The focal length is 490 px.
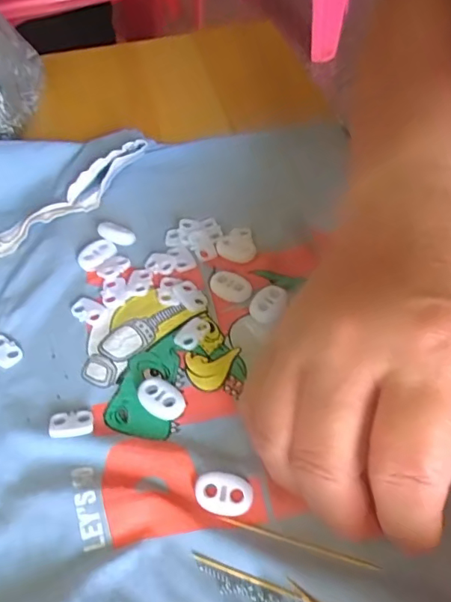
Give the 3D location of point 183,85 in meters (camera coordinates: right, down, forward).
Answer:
(-0.042, -0.213, 0.507)

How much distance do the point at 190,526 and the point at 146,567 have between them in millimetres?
21

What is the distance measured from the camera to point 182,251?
270mm

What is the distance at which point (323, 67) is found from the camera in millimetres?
1528

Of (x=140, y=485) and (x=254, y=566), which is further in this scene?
(x=140, y=485)

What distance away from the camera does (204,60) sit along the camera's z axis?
488mm

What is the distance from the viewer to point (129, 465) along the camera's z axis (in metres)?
0.196

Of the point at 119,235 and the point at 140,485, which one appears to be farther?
the point at 119,235

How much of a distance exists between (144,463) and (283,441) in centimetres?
7.0

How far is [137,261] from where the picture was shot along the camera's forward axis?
0.268 m

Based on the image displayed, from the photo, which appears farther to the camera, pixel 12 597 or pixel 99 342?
pixel 99 342

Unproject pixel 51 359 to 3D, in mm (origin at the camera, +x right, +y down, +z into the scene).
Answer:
(-84, 28, 232)

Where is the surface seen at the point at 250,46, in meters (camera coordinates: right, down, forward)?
(0.024, -0.248, 0.502)

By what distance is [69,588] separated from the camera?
0.539ft

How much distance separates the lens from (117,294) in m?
0.254

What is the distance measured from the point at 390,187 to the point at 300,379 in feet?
0.291

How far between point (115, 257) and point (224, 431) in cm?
11.7

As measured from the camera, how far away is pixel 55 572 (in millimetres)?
171

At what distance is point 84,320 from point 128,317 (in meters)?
0.022

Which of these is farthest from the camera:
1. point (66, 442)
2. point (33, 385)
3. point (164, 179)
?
point (164, 179)

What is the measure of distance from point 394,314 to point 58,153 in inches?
9.88

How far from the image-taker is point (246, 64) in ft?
1.702

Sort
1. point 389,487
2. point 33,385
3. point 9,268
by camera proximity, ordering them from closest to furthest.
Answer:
point 389,487, point 33,385, point 9,268
